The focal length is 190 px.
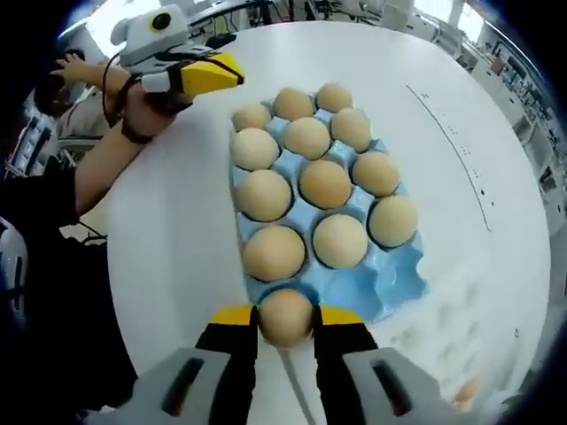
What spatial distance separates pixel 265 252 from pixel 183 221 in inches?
4.87

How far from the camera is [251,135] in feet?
0.49

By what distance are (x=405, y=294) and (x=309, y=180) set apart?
4.98 inches

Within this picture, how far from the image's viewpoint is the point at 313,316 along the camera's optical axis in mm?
102

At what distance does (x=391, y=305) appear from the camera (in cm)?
12.4

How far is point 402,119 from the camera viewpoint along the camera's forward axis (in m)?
0.21

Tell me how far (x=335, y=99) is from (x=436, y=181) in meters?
0.16

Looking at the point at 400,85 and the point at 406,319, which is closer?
the point at 406,319

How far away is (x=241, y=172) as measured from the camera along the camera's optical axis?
6.17 inches

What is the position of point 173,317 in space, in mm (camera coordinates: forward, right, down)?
(160, -127, 110)

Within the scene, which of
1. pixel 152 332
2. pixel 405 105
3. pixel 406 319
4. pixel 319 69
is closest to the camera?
pixel 406 319

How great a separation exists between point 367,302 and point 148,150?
35.7 cm

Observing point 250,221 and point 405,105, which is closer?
point 250,221

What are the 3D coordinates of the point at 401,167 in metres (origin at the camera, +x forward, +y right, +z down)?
(0.187, 0.137, -0.062)

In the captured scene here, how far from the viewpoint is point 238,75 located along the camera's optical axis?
0.11 metres

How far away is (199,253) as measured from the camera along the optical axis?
0.580 feet

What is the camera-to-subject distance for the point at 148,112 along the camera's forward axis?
157 mm
